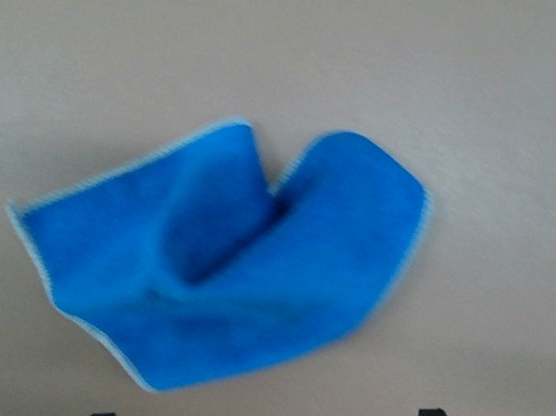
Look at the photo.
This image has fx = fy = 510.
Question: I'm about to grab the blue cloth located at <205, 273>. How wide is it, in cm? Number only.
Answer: 14.4

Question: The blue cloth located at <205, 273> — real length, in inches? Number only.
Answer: 9.0

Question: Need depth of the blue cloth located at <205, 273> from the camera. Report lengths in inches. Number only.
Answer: 11.0

